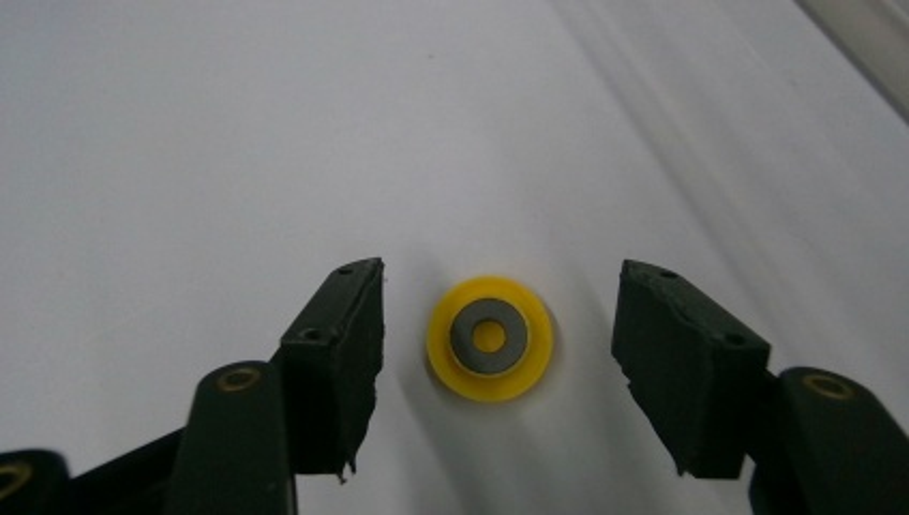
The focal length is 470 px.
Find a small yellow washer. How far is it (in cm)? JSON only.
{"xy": [489, 327], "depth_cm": 11.3}
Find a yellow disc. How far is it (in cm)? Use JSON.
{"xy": [487, 389], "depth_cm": 10.7}
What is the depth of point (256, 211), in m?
0.14
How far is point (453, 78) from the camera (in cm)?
14.3
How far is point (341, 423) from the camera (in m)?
0.07
